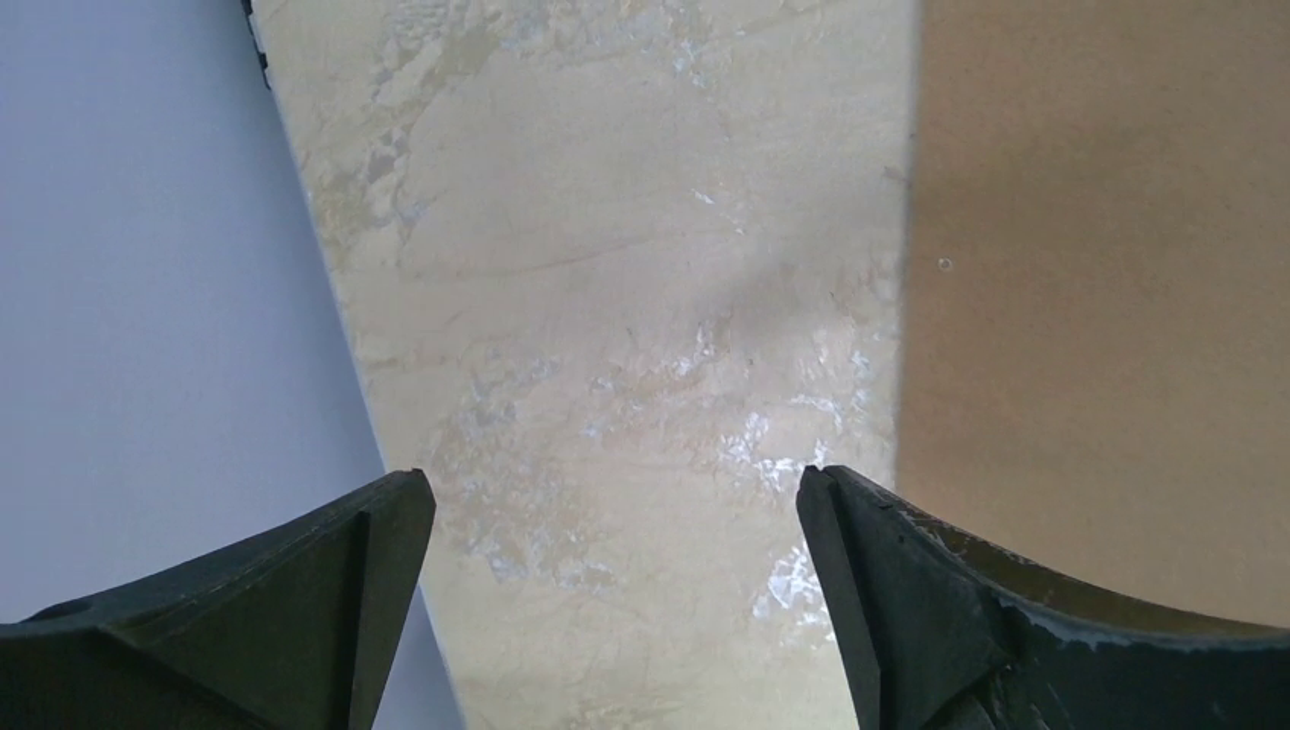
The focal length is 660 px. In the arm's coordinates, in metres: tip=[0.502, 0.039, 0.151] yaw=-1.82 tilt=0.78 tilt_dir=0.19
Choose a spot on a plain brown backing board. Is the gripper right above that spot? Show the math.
Plain brown backing board: pixel (1094, 387)
Going straight down, the gripper lands at: (760, 392)
Offset right in the picture ≈ 0.116 m
Offset up in the picture ≈ 0.010 m
Picture right, in the arm's axes = (cos(yaw), sin(yaw)) = (cos(-1.82), sin(-1.82)) = (-0.247, -0.969)
Picture up, in the arm's axes = (-sin(yaw), cos(yaw)) = (0.969, -0.247)
Move = offset right × picture right + offset up × picture up = 0.116 × (-0.247, -0.969) + 0.010 × (0.969, -0.247) = (-0.019, -0.115) m
Target = tip + move = (0.502, 0.039) + (-0.019, -0.115) = (0.483, -0.076) m
Length of the move = √((-0.019)² + (-0.115)²) = 0.117 m
Lined up (within 0.02 m)? 0.117 ≥ 0.02, so no
